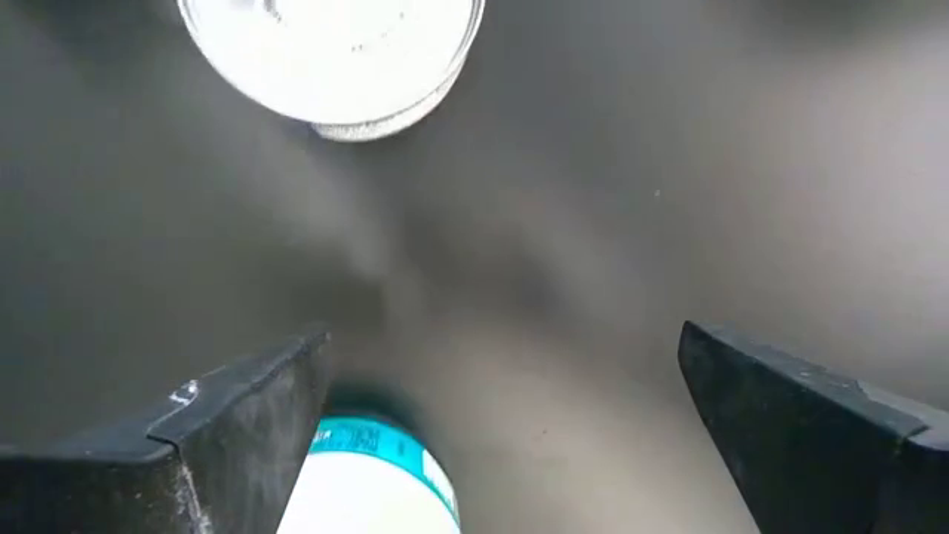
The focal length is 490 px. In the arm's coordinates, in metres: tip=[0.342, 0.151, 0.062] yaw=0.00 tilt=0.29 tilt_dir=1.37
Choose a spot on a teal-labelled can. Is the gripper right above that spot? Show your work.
Teal-labelled can: at (371, 478)
Spot straight below the gripper: (491, 303)
Error right in the picture ≈ -0.039 m
Error up in the picture ≈ -0.045 m
Picture right, in the arm's axes = (cos(yaw), sin(yaw)) = (cos(0.00), sin(0.00)) = (1.000, 0.000)
Picture up, in the arm's axes = (-sin(yaw), cos(yaw)) = (0.000, 1.000)
Move = error right × picture right + error up × picture up = -0.039 × (1.000, 0.000) + (-0.045) × (0.000, 1.000) = (-0.039, -0.045) m
New position = tip + move = (0.342, 0.151) + (-0.039, -0.045) = (0.303, 0.106) m
Length of the move = √((-0.039)² + (-0.045)²) = 0.060 m
Lined up (within 0.02 m)? 0.060 ≥ 0.02, so no
